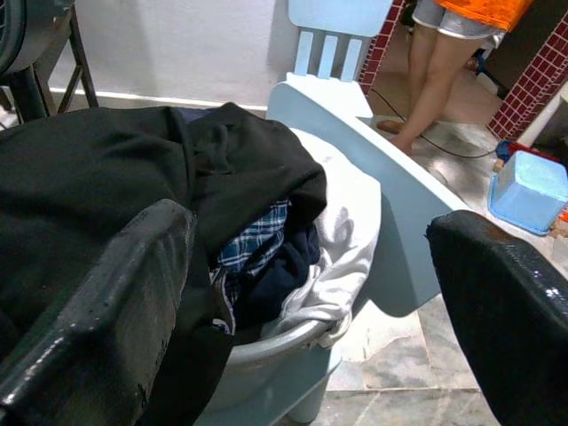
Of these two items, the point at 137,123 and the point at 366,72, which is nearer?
the point at 137,123

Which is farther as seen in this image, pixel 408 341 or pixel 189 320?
pixel 408 341

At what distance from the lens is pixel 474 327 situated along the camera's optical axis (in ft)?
0.262

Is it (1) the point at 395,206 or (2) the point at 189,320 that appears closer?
(2) the point at 189,320

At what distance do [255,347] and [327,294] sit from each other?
87 mm

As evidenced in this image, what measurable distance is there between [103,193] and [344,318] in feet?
0.840

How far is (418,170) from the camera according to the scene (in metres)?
0.421

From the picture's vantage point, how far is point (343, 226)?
1.271ft

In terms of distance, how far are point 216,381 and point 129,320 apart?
21.8cm

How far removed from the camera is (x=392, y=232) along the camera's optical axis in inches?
17.57

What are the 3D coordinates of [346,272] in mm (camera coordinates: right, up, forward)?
(63, -64, 358)

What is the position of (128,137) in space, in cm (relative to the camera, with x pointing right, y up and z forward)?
(-11.6, 5.4, 26.9)

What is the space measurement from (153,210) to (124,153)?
19.1 centimetres

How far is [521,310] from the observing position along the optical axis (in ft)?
0.212

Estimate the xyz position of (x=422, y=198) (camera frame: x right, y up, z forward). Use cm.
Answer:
(16.0, 1.2, 41.0)

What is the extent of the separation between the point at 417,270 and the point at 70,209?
37.0 cm

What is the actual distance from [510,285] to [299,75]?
1392mm

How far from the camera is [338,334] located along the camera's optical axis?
0.348m

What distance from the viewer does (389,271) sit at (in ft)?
1.517

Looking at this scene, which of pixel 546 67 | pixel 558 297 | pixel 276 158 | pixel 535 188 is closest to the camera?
pixel 558 297

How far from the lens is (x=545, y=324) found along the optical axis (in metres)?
0.059

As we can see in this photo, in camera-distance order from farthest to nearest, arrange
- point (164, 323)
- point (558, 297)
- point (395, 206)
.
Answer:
point (395, 206), point (164, 323), point (558, 297)

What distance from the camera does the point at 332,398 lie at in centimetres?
85.8
